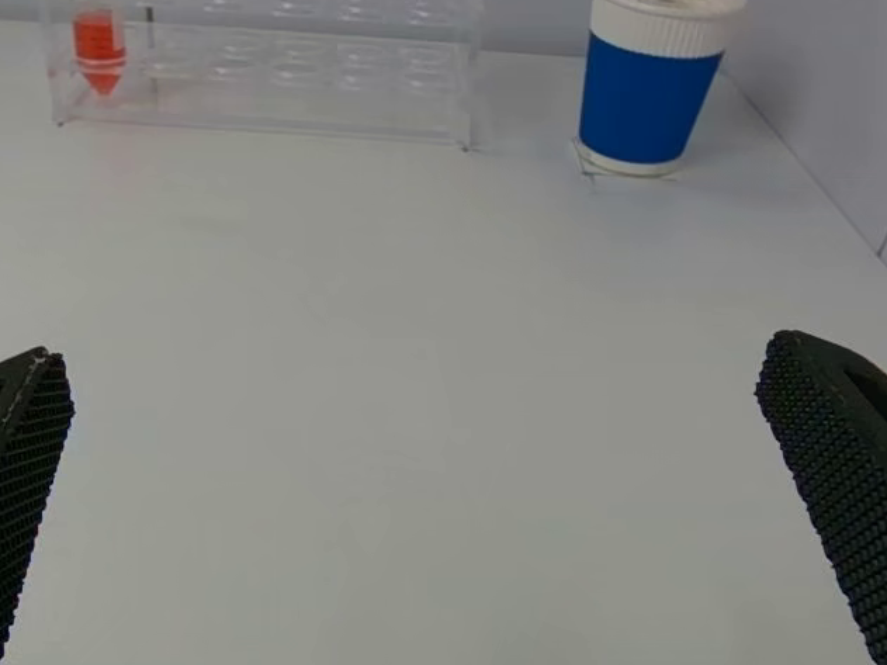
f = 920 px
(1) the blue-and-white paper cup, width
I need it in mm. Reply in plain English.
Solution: The physical width of the blue-and-white paper cup comes out to 64 millimeters.
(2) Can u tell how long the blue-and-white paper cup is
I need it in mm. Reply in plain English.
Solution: Taking its longest dimension, the blue-and-white paper cup measures about 90 millimeters.
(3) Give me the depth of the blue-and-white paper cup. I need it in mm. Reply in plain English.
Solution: The estimated depth of the blue-and-white paper cup from the camera is 448 millimeters.
